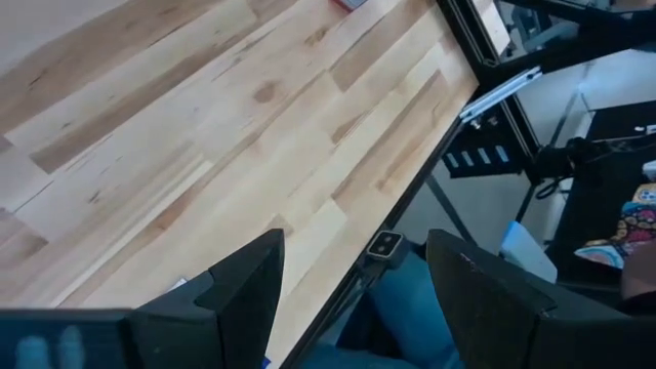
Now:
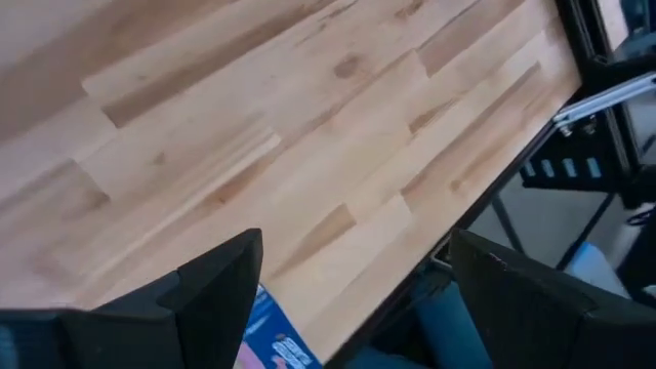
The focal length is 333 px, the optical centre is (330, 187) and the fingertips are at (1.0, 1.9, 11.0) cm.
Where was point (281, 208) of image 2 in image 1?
[220, 227]
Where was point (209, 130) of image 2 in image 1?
[141, 164]
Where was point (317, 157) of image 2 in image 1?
[248, 175]
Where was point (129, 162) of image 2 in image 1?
[64, 204]
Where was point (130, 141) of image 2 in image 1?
[63, 185]
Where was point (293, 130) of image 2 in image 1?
[223, 154]
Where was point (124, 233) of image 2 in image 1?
[66, 272]
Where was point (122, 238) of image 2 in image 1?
[64, 277]
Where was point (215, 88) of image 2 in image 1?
[143, 125]
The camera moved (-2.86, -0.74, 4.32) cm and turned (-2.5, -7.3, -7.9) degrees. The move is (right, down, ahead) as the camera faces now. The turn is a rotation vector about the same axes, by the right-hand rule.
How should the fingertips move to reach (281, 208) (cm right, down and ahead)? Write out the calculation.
Match in image 1: (220, 227)
Lens distortion: small
Without the rotation = (220, 227) rotated by (2.5, 7.3, 7.9) degrees = (262, 199)
Parallax in x = 262 − 281 = -19 px
Pixels from centre = 262 − 330 = -68 px
Depth = (focal length × move right − pixels from centre × move ahead) ÷ parallax = (333 × (-2.86) − (-68) × 4.32) ÷ (-19) = (-952.38 − (-293.76)) ÷ (-19) = -658.62 ÷ (-19) = 34.7 cm
Right of the camera = (x − centre x) × depth ÷ focal length = (281 − 330) × 34.7 ÷ 333 = -5.1 cm
Down from the camera = (y − centre y) × depth ÷ focal length = (208 − 187) × 34.7 ÷ 333 = 2.2 cm
Offset = (right, down, depth) − fingertips = (-5.1, 2.2, 34.7) − (1.0, 1.9, 11.0) = (-6.1, 0.3, 23.7) cm
Between the fingers? no
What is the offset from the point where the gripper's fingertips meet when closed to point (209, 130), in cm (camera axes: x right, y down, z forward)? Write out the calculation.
Match in image 1: (141, 164)
Lens distortion: small, but the point shifts too little to triangulate reliably
Estimated depth ≈ 30.8 cm
Right of the camera = (x − centre x) × depth ÷ focal length = (209 − 330) × 30.8 ÷ 333 = -11.2 cm
Down from the camera = (y − centre y) × depth ÷ focal length = (130 − 187) × 30.8 ÷ 333 = -5.3 cm
Offset = (right, down, depth) − fingertips = (-11.2, -5.3, 30.8) − (1.0, 1.9, 11.0) = (-12.2, -7.2, 19.8) cm
Between the fingers? no
